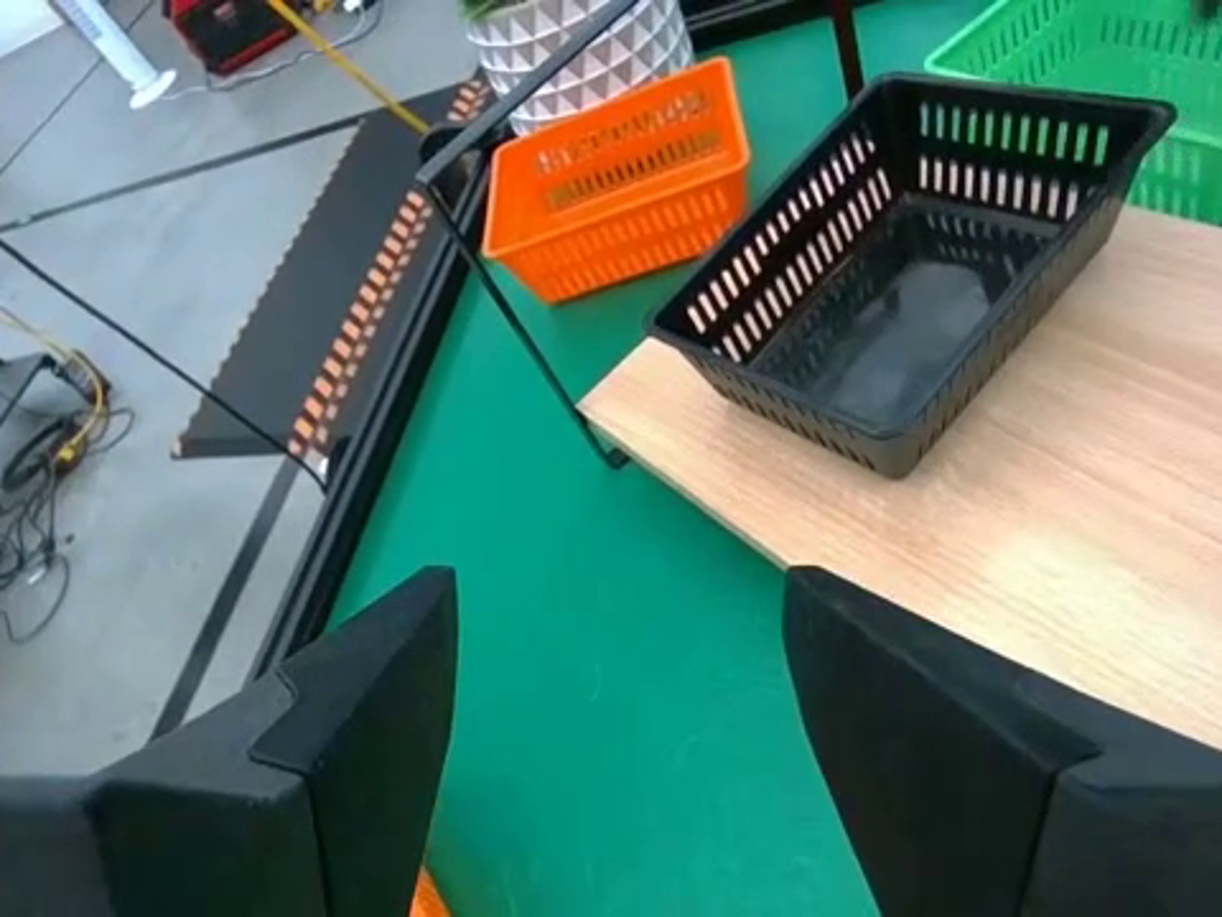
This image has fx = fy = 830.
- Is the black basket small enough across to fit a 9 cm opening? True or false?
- false
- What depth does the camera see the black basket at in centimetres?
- Its depth is about 35.4 cm.
